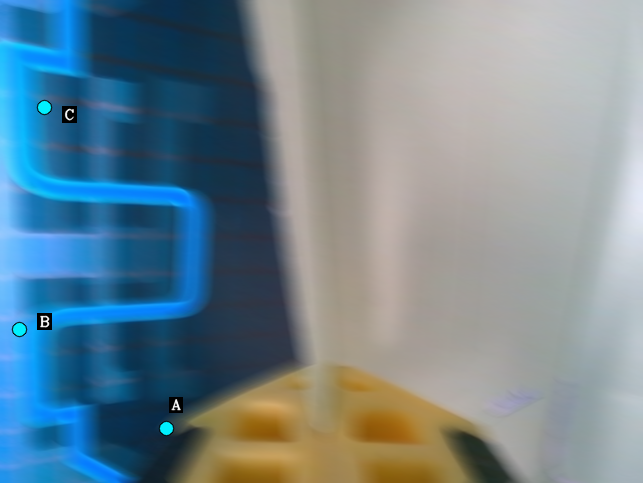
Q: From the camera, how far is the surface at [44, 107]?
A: Approximately 314 millimeters.
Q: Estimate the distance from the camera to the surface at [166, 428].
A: It's about 427 millimeters away.
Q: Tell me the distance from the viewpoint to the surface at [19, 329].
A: 345 millimeters.
